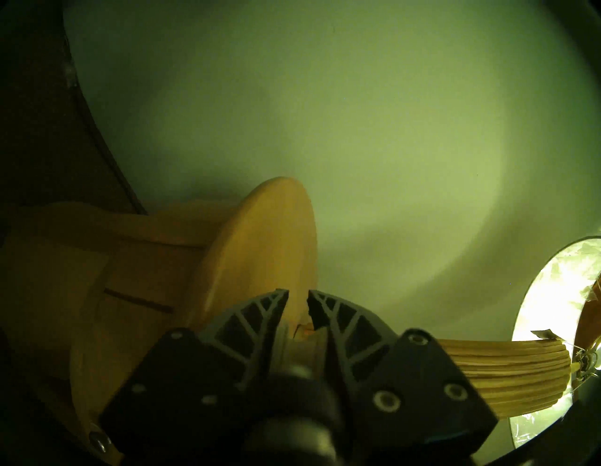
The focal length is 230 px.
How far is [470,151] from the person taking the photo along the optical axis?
387 millimetres

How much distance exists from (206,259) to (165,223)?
9.2 centimetres

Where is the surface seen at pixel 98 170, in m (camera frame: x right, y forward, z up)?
(-0.599, 0.591, 0.182)

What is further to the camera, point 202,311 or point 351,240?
point 351,240

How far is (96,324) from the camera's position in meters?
0.136

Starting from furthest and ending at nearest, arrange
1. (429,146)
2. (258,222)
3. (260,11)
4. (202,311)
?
(429,146) → (260,11) → (258,222) → (202,311)

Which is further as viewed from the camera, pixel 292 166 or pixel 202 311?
pixel 292 166

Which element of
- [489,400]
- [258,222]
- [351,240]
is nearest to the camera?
[258,222]

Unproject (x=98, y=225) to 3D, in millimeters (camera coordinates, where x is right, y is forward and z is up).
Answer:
(-204, 205, 6)

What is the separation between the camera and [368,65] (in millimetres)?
342

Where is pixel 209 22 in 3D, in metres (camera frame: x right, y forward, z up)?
(-0.158, 0.334, 0.368)

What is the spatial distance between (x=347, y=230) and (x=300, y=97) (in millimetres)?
338

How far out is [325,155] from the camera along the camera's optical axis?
1.547 ft

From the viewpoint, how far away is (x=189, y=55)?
38.1 centimetres

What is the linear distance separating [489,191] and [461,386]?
0.530m

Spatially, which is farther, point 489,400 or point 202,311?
point 489,400

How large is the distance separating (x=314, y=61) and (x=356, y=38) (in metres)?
0.077

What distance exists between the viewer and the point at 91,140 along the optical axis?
543 millimetres

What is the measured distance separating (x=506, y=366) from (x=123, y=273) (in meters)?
0.437

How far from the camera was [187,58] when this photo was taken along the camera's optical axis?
1.265ft

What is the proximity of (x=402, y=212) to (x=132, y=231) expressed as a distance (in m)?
0.515

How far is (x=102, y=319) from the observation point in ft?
0.451

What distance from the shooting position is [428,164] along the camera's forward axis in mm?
428
